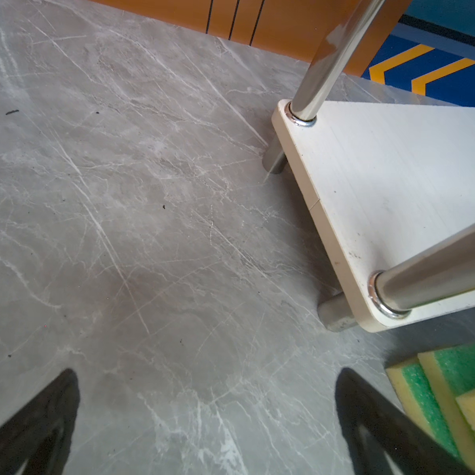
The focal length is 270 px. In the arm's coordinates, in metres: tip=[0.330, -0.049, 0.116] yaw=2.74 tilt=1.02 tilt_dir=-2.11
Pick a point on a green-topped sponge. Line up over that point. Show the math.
Green-topped sponge: at (406, 375)
Going straight down, the gripper lands at: (173, 395)
Error right in the image ~ 0.177 m
Error up in the image ~ 0.011 m
Image right, in the arm's axes = (cos(yaw), sin(yaw)) = (cos(2.74), sin(2.74)) = (-0.920, 0.391)
Image up, in the arm's axes = (-sin(yaw), cos(yaw)) = (-0.391, -0.920)
Move = error right * image right + error up * image up = 0.177 * (-0.920, 0.391) + 0.011 * (-0.391, -0.920) = (-0.167, 0.059) m
Goal = tip + move = (0.330, -0.049) + (-0.167, 0.059) = (0.163, 0.010) m
Length of the move = sqrt((-0.167)**2 + 0.059**2) = 0.177 m
Lined up to begin with (within 0.02 m)? 0.177 >= 0.02, so no
